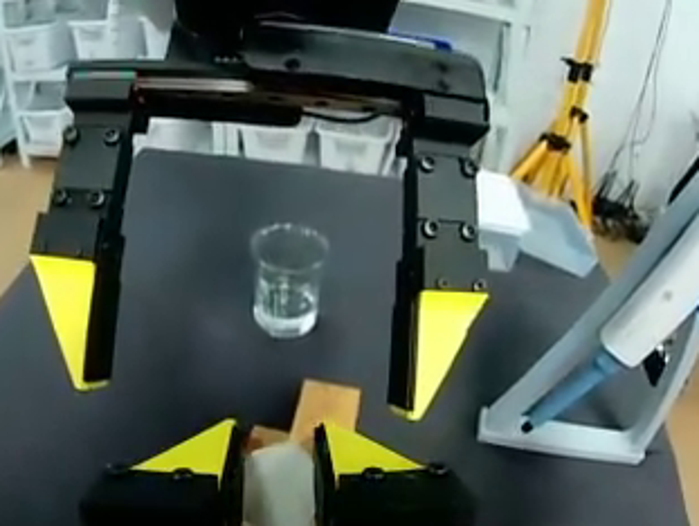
The camera sees pixel (x=117, y=104) at a depth of 125 mm.
The camera sees pixel (x=109, y=84) at a depth of 124 mm.
The camera sees pixel (x=129, y=255) at a depth of 484 mm.
The camera sees pixel (x=176, y=21) at a depth of 134 mm.
The camera sees pixel (x=605, y=522) at a depth of 298 mm.
The camera sees pixel (x=345, y=336) at a depth of 434 mm.
